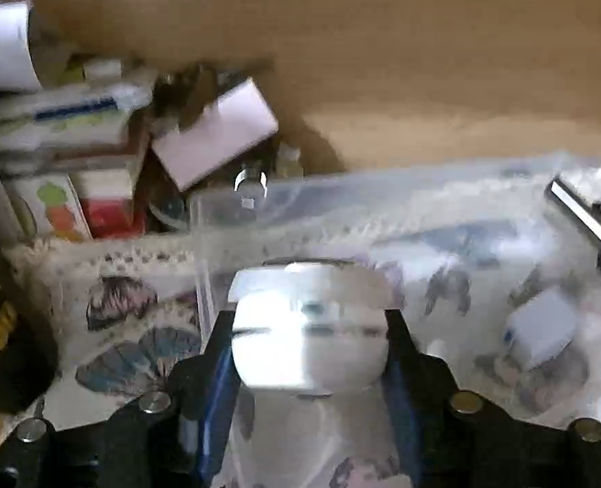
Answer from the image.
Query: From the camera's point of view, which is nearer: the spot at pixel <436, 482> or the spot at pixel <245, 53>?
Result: I'd say the spot at pixel <436, 482>.
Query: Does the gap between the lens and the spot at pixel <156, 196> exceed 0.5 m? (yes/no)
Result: No
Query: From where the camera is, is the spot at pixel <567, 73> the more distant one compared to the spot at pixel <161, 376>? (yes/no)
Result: Yes
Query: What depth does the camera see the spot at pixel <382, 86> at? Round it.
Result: 0.32 m.
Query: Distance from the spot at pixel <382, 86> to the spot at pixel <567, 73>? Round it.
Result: Somewhere around 0.21 m.
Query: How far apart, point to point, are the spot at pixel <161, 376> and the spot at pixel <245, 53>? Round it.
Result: ~0.22 m
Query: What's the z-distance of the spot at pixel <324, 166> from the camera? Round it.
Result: Somewhere near 0.36 m.
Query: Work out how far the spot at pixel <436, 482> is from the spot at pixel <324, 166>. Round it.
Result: Estimated: 0.32 m.
